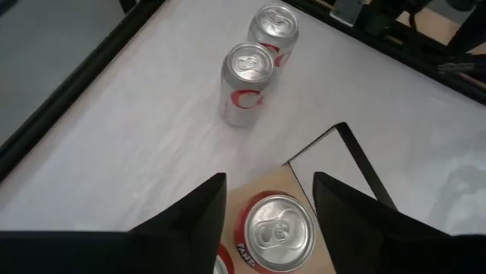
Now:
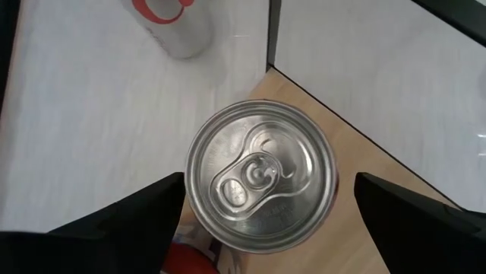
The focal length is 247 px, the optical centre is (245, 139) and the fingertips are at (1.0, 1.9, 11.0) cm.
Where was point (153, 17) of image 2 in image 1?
[236, 102]
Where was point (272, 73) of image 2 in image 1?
[287, 168]
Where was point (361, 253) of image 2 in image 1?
out of view
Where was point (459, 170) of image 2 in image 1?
out of view
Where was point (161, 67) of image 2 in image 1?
[212, 122]
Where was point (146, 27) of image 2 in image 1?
[225, 102]
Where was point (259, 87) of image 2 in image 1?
[273, 171]
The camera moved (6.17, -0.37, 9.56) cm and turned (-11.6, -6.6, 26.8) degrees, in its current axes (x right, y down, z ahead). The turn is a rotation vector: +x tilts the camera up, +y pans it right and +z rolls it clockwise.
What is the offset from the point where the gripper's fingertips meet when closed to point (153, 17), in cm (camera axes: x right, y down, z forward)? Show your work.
In image 1: (236, 102)
Lens distortion: small
With the camera's turn undone = (236, 102) rotated by (11.6, 6.6, -26.8) degrees = (235, 52)
Shift in x = 235 - 153 = 82 px
Pixels from centre = 235 - 245 = -10 px
Depth = (focal length * move right - pixels from centre * move ahead) / shift = (247 * 6.17 - (-10) * 9.56) / 82 = (1523.99 - (-95.6)) / 82 = 1619.59 / 82 = 19.8 cm
Right of the camera = (x - centre x) * depth / focal length = (153 - 245) * 19.8 / 247 = -7.4 cm
Down from the camera = (y - centre y) * depth / focal length = (17 - 139) * 19.8 / 247 = -9.8 cm
From the fingertips = (right, down, depth) - fingertips = (-7.4, -9.8, 19.8) - (1.0, 1.9, 11.0) = (-8.4, -11.7, 8.8) cm
Between the fingers? no
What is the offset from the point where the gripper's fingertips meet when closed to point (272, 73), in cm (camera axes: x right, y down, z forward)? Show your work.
In image 1: (287, 168)
Lens distortion: small
With the camera's turn undone = (287, 168) rotated by (11.6, 6.6, -26.8) degrees = (314, 90)
Shift in x = 314 - 272 = 42 px
Pixels from centre = 314 - 245 = 69 px
Depth = (focal length * move right - pixels from centre * move ahead) / shift = (247 * 6.17 - 69 * 9.56) / 42 = (1523.99 - 659.64) / 42 = 864.35 / 42 = 20.6 cm
Right of the camera = (x - centre x) * depth / focal length = (272 - 245) * 20.6 / 247 = 2.3 cm
Down from the camera = (y - centre y) * depth / focal length = (73 - 139) * 20.6 / 247 = -5.5 cm
From the fingertips = (right, down, depth) - fingertips = (2.3, -5.5, 20.6) - (1.0, 1.9, 11.0) = (1.3, -7.4, 9.6) cm
Between the fingers? no
